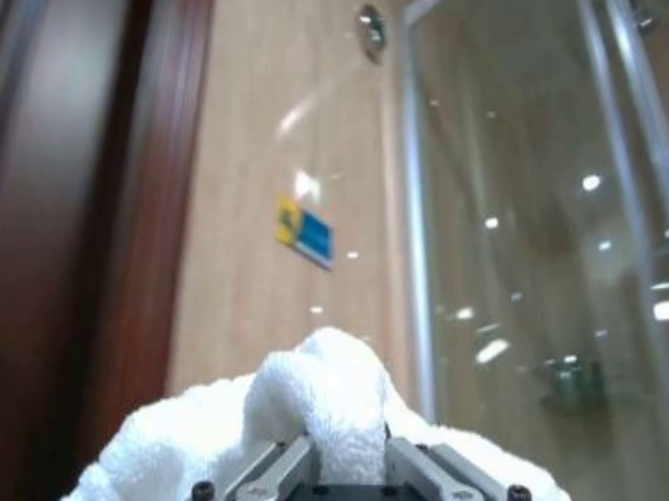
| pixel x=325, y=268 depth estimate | 77.4 cm |
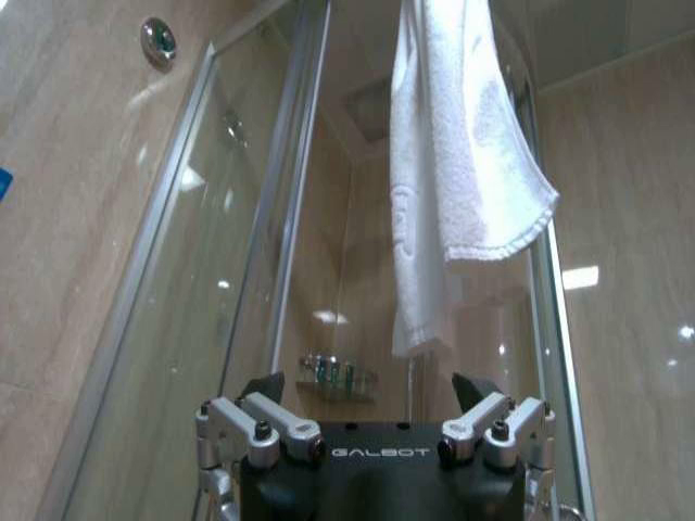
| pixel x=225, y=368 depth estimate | 55.5 cm |
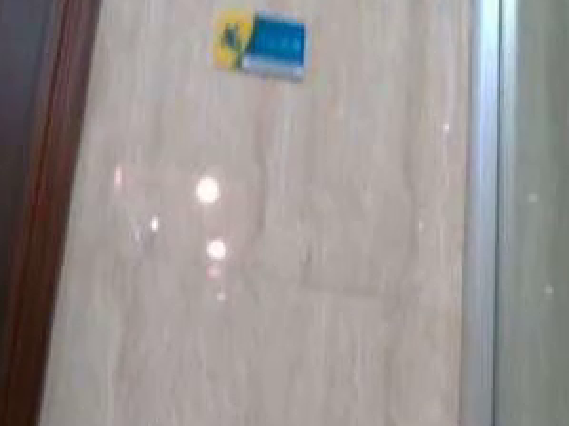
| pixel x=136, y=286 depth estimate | 73.3 cm |
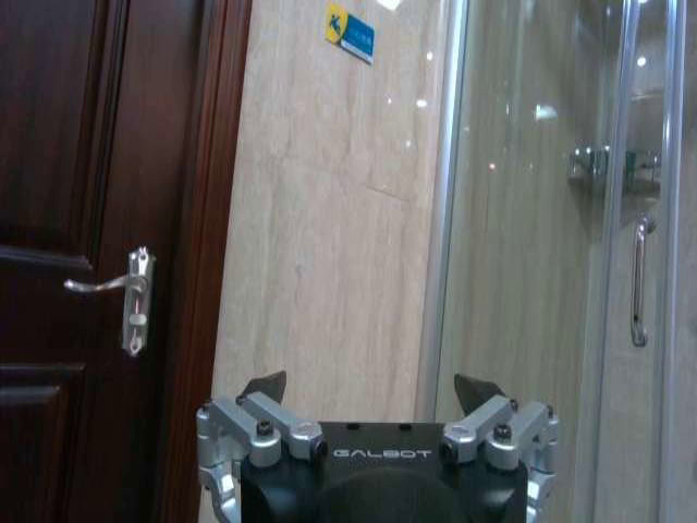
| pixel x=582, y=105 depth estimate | 65.7 cm |
